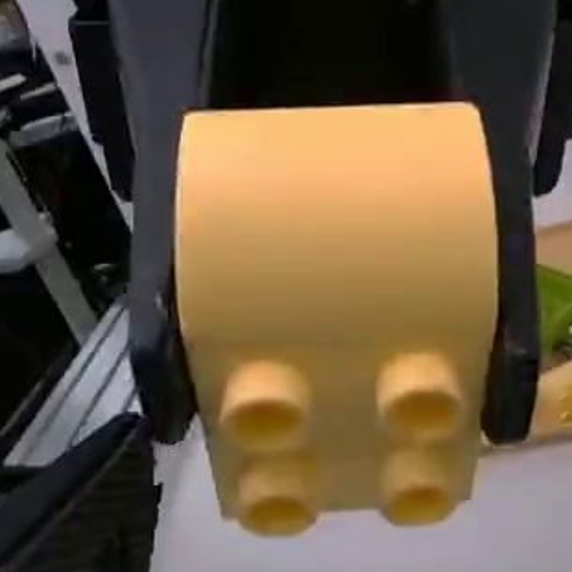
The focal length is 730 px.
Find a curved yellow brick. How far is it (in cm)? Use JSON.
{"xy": [340, 220], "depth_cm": 7.2}
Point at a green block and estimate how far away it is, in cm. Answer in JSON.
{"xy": [560, 303], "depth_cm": 55.8}
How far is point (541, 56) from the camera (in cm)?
10.1
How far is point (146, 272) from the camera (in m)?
0.076
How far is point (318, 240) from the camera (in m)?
0.071
